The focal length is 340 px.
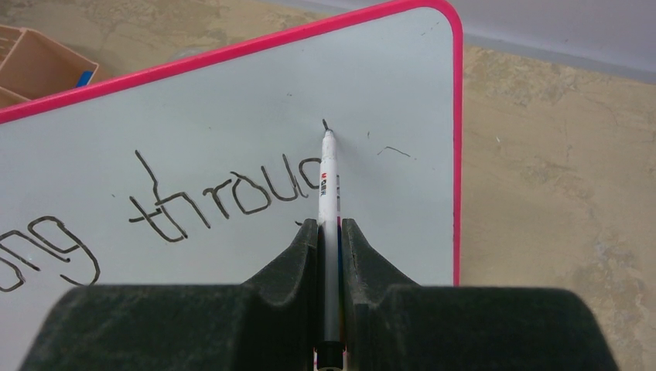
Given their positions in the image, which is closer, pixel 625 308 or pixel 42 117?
pixel 42 117

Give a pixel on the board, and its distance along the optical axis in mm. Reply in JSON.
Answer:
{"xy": [231, 100], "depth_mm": 177}

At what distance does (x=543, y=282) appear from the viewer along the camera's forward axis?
0.37 meters

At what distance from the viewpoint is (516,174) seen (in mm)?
416

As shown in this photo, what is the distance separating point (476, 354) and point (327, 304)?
0.244 feet

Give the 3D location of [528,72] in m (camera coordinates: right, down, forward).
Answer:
(0.271, -0.166, 0.464)

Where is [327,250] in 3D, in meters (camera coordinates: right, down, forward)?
(-0.002, 0.018, 0.104)

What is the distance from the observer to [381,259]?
0.10m

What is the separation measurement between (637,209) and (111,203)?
0.53 m

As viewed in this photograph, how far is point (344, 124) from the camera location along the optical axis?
0.646 ft

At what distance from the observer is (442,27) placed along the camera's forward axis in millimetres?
177

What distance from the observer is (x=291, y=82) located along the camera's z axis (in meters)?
0.18

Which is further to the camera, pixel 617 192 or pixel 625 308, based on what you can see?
pixel 617 192

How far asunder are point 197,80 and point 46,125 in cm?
7.8

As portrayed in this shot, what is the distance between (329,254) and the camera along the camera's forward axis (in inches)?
3.97

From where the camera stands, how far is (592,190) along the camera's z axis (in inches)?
16.00

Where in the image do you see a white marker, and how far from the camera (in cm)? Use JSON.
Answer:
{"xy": [328, 182], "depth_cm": 16.1}

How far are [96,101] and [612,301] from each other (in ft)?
1.63

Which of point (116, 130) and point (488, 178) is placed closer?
point (116, 130)
